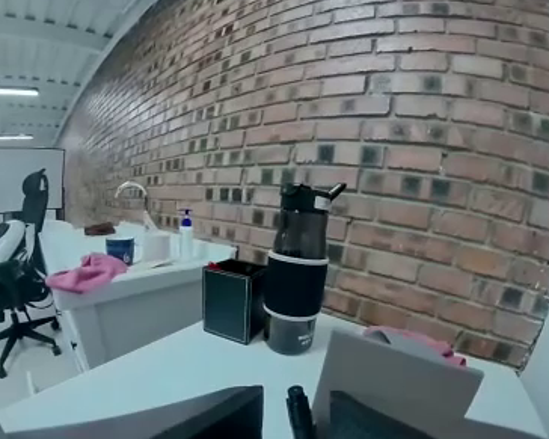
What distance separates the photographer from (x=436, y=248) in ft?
1.333

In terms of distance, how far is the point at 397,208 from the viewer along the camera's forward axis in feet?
1.515

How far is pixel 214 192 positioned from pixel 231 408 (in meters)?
0.783

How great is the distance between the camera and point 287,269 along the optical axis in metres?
0.306

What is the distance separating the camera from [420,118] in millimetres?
442

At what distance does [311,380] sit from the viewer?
0.252m

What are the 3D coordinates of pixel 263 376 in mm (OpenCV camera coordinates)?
(-20, 207, 259)

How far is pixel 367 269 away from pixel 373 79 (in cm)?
45.8

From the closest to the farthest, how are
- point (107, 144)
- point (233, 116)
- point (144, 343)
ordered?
1. point (144, 343)
2. point (233, 116)
3. point (107, 144)

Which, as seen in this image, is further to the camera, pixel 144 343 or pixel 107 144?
pixel 107 144

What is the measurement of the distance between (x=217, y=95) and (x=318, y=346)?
2.850 feet

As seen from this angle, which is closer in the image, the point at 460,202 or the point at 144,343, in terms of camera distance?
the point at 460,202

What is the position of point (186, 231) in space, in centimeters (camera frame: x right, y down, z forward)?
(-27.3, 3.0, 70.5)

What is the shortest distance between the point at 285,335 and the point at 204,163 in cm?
71.8

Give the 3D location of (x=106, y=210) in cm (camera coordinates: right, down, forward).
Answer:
(-127.0, -12.6, 160.3)

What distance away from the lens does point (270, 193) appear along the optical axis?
0.667m

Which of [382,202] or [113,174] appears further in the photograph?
[113,174]

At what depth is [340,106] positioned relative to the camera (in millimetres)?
554

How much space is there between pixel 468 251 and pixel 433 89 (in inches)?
14.11

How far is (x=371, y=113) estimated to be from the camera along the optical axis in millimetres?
506

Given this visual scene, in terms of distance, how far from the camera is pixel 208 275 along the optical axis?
0.348 metres

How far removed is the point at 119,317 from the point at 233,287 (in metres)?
0.345

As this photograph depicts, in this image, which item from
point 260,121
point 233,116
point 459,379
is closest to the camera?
point 459,379
